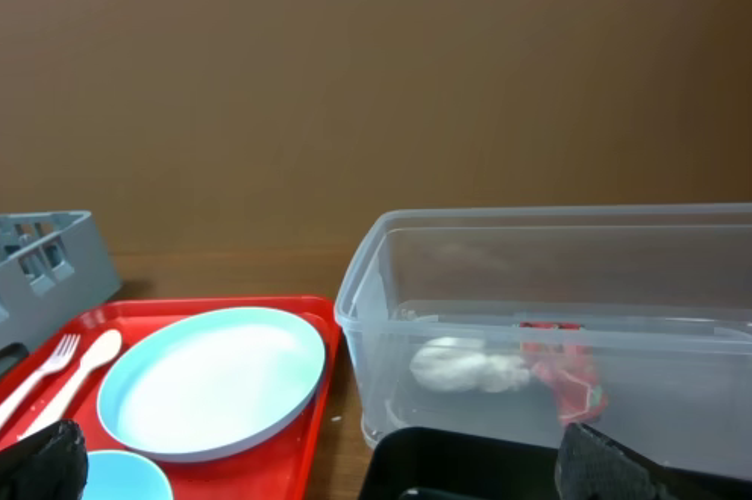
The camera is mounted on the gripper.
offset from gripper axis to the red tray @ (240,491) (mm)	left: 52 and down: 188
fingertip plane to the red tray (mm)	150
